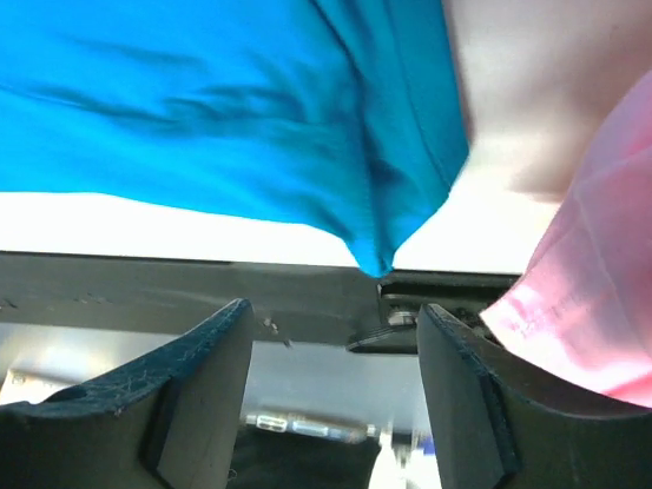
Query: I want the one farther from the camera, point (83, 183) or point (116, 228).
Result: point (116, 228)
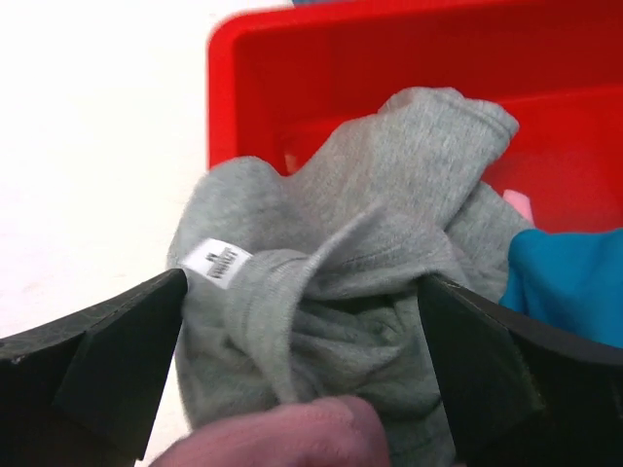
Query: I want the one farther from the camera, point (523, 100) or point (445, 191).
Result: point (523, 100)
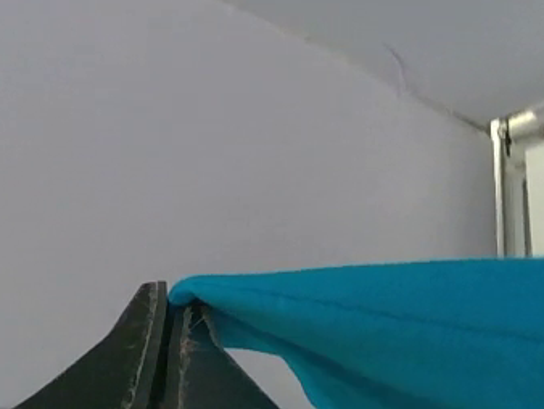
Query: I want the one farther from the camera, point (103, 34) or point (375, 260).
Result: point (375, 260)
